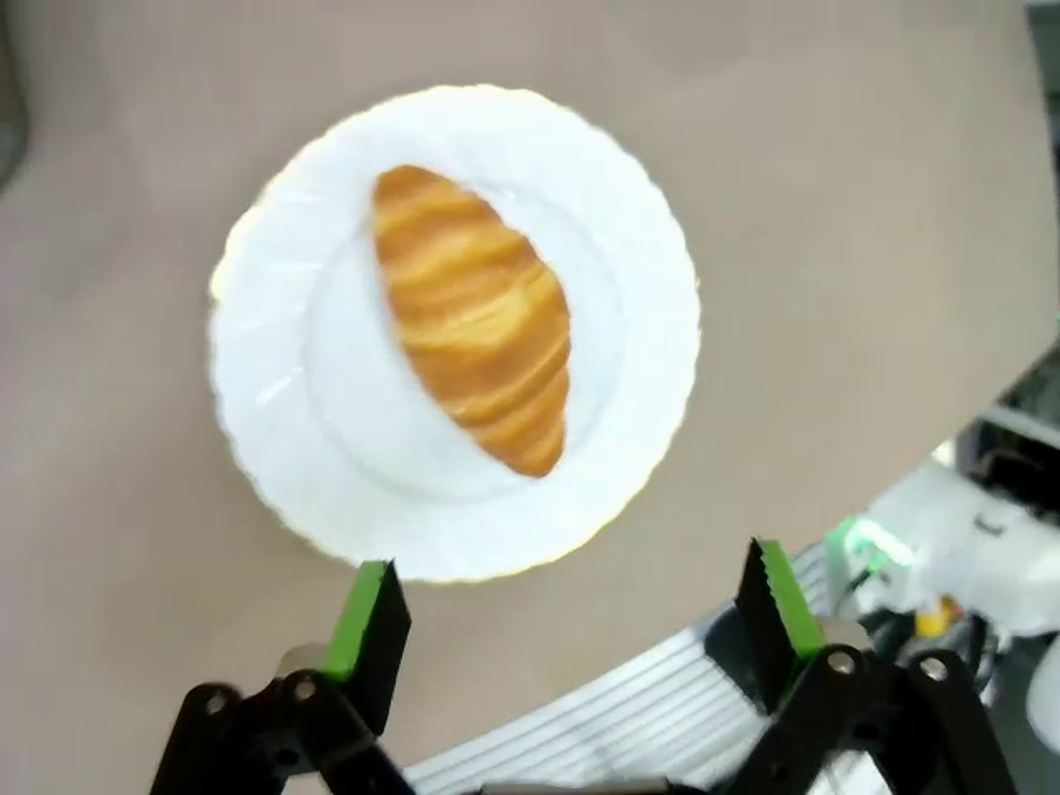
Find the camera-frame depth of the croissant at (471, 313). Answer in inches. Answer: 8.7 in.
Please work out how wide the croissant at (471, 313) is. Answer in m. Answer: 0.067 m.
